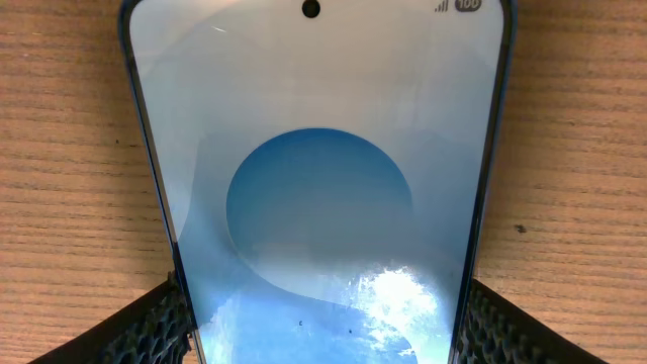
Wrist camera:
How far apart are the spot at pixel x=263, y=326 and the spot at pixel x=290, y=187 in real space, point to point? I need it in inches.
1.7 in

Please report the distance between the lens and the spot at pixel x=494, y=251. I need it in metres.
0.090 m

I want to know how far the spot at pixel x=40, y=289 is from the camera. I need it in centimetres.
9.7 cm

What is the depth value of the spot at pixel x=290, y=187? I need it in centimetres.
7.7 cm

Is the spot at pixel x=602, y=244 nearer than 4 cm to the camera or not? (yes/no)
no

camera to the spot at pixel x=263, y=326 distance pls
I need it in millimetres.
93 mm

